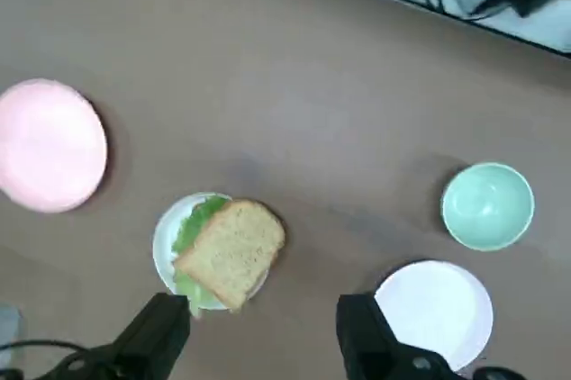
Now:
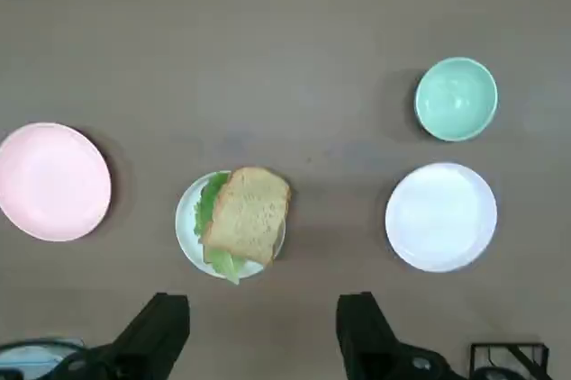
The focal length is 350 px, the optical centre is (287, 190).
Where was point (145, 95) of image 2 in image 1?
[170, 90]
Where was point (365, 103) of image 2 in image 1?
[392, 175]
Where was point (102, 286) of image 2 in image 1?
[59, 267]
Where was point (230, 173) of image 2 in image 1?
[228, 200]
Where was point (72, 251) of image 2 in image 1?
[42, 221]
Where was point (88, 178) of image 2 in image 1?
[84, 154]
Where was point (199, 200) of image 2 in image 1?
[188, 216]
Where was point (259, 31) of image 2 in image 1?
[308, 67]
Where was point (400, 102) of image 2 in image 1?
[428, 186]
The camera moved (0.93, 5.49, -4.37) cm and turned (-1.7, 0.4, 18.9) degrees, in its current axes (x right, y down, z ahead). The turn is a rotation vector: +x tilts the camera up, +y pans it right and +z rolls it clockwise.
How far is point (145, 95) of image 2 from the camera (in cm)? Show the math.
Same point in image 1: (170, 90)
Lens distortion: small
Corrected for the turn = (170, 90) rotated by (1.7, -0.4, -18.9) degrees = (138, 123)
Parallax in y = 123 - 95 = 28 px
Pixels from centre = 123 - 190 = -67 px
Depth = (focal length * move down - pixels from centre * move ahead) / parallax = (350 * 5.49 - (-67) * (-4.37)) / 28 = (1921.5 - 292.79) / 28 = 1628.71 / 28 = 58.2 cm
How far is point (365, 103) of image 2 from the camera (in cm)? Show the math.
Same point in image 1: (392, 175)
Lens distortion: small
Corrected for the turn = (392, 175) rotated by (1.7, -0.4, -18.9) degrees = (377, 132)
Parallax in y = 132 - 103 = 29 px
Pixels from centre = 132 - 190 = -58 px
Depth = (focal length * move down - pixels from centre * move ahead) / parallax = (350 * 5.49 - (-58) * (-4.37)) / 29 = (1921.5 - 253.46) / 29 = 1668.04 / 29 = 57.5 cm
